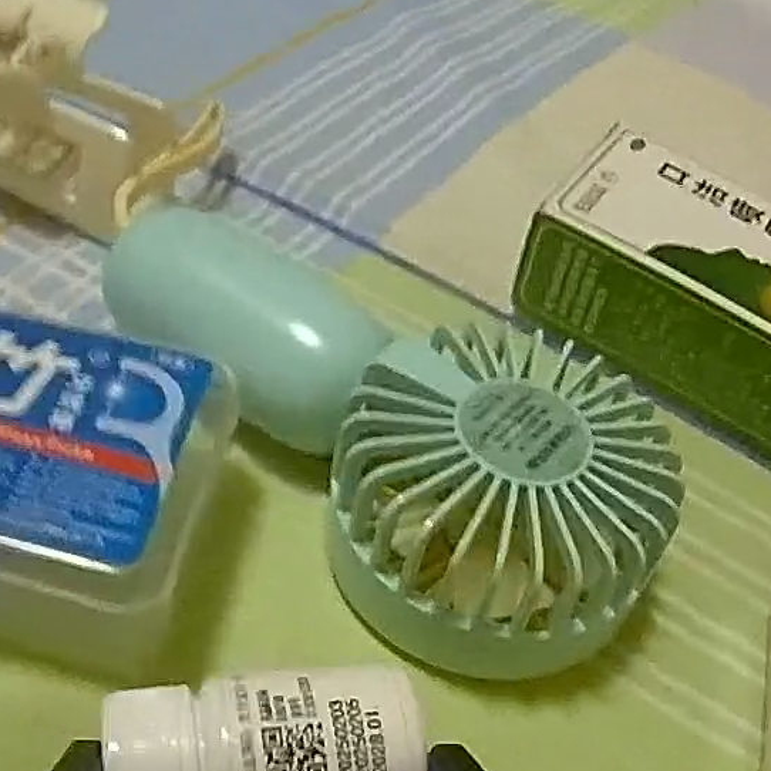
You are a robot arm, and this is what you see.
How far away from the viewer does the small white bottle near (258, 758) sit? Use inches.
around 5.0 inches
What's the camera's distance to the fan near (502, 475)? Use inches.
around 6.8 inches
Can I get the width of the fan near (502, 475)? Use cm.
around 5.9 centimeters
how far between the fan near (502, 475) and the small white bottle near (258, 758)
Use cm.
around 6.9 centimeters
